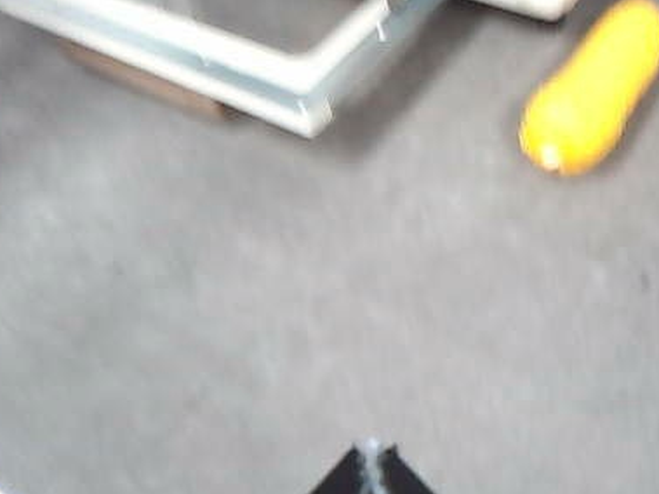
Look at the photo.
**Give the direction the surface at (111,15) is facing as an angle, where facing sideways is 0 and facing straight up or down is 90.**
87 deg

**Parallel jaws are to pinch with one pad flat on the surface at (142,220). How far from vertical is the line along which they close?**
0 deg

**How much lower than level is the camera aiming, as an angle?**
51 deg

